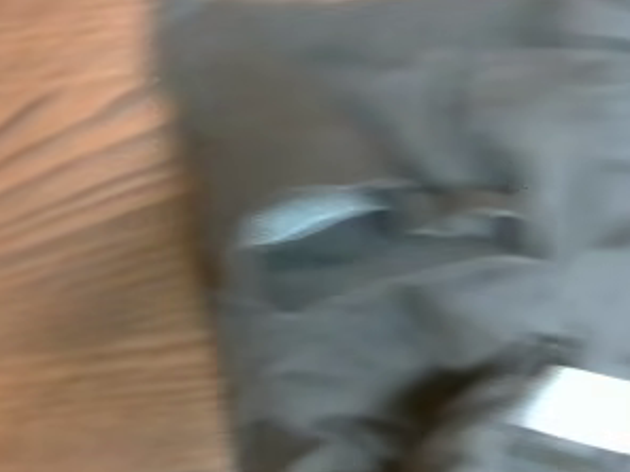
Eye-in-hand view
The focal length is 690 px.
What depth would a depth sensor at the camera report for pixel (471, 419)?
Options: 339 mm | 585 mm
339 mm
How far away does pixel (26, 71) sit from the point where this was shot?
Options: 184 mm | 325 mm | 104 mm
325 mm
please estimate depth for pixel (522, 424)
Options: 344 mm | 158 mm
344 mm
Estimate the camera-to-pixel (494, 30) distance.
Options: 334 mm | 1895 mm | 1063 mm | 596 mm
334 mm
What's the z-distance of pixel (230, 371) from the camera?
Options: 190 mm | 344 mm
344 mm
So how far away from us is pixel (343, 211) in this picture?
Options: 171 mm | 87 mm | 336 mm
336 mm
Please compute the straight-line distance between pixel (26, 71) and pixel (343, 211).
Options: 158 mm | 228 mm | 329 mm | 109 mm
158 mm
